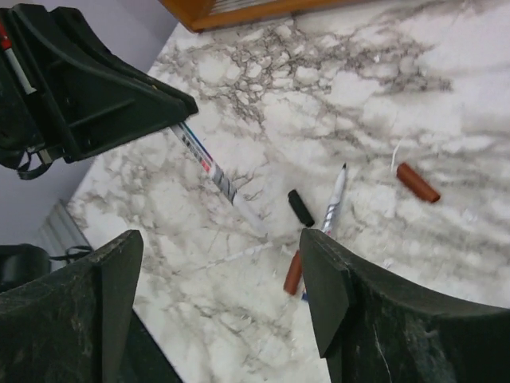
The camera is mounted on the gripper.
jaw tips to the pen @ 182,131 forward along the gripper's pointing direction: 4 inches
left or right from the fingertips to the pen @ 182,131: left
